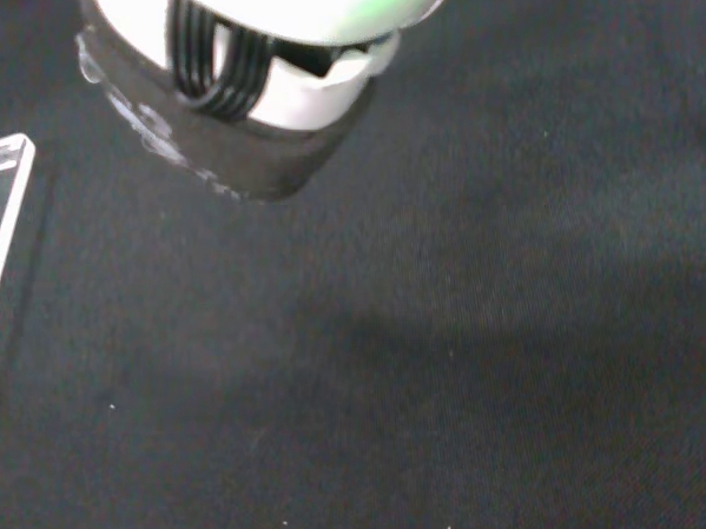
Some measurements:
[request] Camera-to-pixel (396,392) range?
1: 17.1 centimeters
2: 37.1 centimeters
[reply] 1
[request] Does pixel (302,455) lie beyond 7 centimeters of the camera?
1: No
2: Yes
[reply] 2
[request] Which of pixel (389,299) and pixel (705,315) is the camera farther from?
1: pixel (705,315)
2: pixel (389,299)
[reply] 2
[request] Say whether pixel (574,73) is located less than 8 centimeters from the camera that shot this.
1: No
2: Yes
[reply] 1
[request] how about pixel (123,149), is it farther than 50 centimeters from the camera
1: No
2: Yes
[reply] 1
